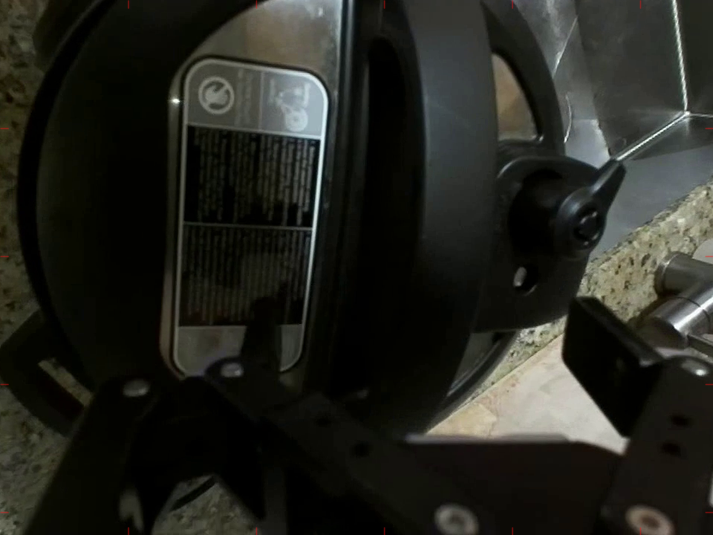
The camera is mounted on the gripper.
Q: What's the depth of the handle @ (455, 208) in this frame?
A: About 16.5 cm.
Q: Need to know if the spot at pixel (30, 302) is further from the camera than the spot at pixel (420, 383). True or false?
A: True.
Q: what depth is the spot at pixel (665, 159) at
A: About 78.7 cm.
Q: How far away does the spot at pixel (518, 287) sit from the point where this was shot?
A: About 21.8 cm.
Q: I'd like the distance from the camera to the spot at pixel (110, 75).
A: About 16.4 cm.
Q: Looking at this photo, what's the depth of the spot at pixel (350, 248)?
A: About 18.7 cm.
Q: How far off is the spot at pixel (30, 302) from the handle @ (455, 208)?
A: About 34.3 cm.
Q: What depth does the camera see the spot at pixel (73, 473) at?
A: About 8.4 cm.
